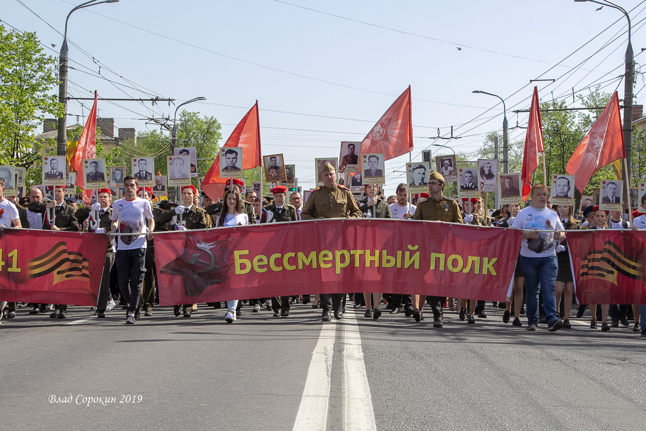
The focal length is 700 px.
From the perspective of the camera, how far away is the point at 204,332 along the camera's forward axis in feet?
29.5

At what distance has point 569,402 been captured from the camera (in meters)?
5.19

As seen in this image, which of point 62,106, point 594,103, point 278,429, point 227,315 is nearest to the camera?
point 278,429

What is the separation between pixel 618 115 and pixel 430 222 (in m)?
6.97

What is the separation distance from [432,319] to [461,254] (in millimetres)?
1650

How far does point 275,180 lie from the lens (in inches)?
674

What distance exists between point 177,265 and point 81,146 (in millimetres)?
9773

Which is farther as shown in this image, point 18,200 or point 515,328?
point 18,200

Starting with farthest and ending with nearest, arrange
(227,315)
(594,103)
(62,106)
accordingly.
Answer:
(594,103) > (62,106) > (227,315)

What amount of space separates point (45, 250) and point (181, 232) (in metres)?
1.97

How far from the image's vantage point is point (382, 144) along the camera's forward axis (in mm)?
17186

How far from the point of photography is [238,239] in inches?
403

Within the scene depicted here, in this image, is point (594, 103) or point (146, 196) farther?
point (594, 103)

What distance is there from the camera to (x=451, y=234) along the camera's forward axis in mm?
10159

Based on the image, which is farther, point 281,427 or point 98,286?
point 98,286

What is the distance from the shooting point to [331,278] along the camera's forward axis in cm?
1015

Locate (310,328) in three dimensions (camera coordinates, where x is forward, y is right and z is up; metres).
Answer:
(9.44, -0.17, -1.51)

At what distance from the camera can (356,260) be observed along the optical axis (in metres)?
10.2

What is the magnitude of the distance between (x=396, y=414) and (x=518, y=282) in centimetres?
646

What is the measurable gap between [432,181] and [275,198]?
11.5 feet

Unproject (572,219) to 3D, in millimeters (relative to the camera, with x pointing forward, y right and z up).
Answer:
(12152, 4307, -62)

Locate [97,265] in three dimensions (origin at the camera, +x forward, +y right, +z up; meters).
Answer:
(10.29, -3.29, -0.72)

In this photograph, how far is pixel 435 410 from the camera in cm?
480
